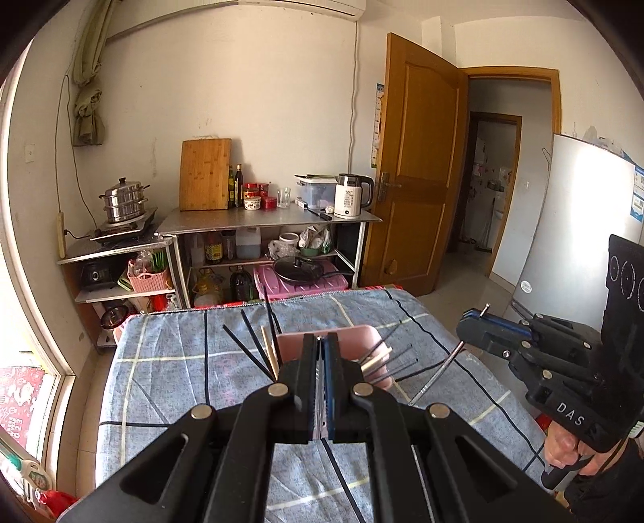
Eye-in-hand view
Q: By what amount is the wooden door located at (414, 160) deeper than the pink utensil basket located at (354, 342) (meters)? Tell me briefly.
A: Looks like 1.03 metres.
Q: camera to the spot at pixel (207, 351) distance pls
Use meters. Answer in a sentence.
A: The camera is 0.45 metres from the spot at pixel (207, 351).
Q: Is the spot at pixel (432, 215) or the spot at pixel (389, 424) the nearer one? Tell me briefly.
A: Should be the spot at pixel (389, 424).
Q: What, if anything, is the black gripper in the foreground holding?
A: It is hard to tell, but a thin silvery strip shows between its fingertips.
Q: Tell me how far into the scene the blue checked table located at (169, 362) sits, measured from the camera. Use meters. Answer in a sentence.
A: That's 0.40 metres.
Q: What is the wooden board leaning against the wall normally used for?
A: Cutting food on
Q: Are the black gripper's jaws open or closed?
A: The jaws are nearly closed, with only a narrow gap between the tips.
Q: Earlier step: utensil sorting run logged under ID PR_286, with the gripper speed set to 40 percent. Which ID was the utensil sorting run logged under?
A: PR_286
